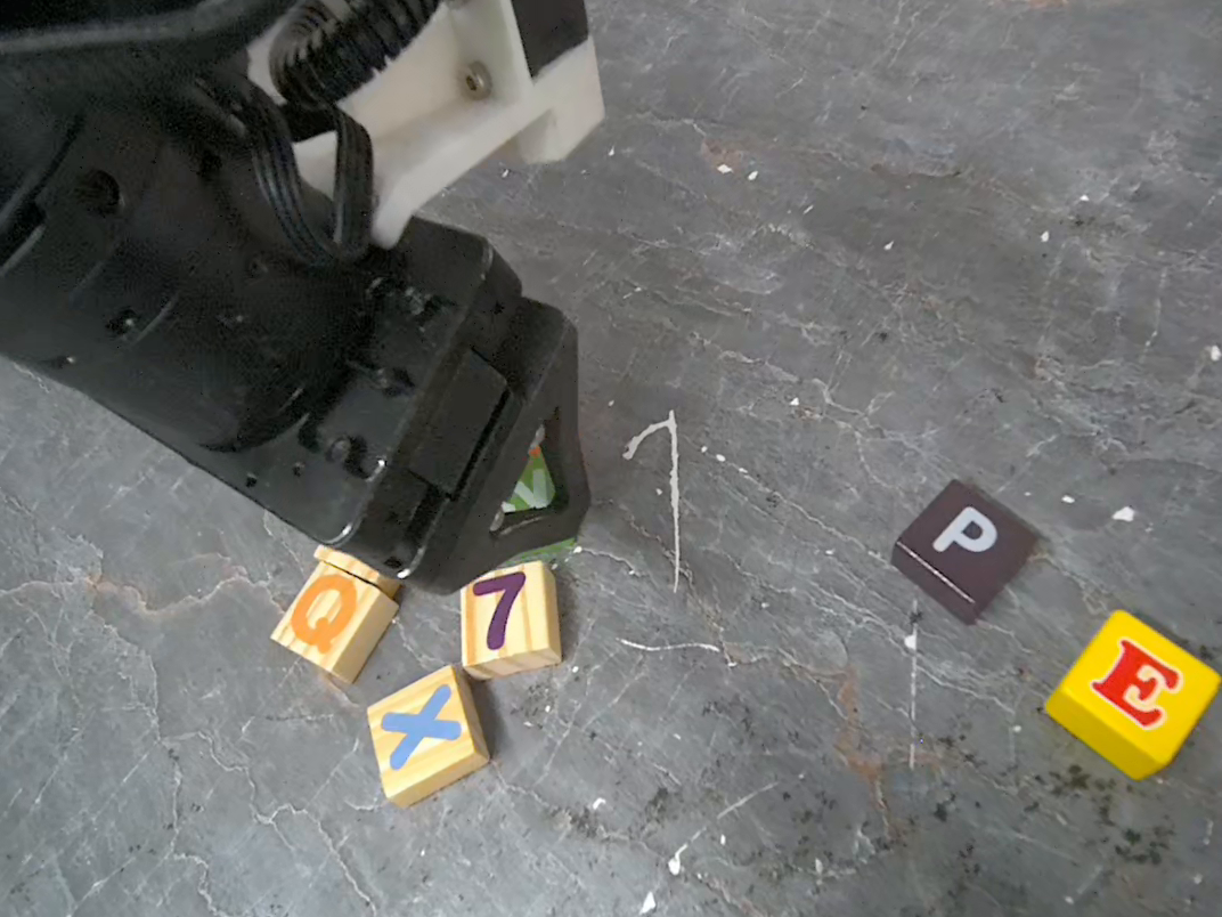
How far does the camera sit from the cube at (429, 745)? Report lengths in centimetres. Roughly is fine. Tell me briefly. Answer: Looking through the camera, the cube at (429, 745) is about 23 cm away.
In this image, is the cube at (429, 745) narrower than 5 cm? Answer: yes
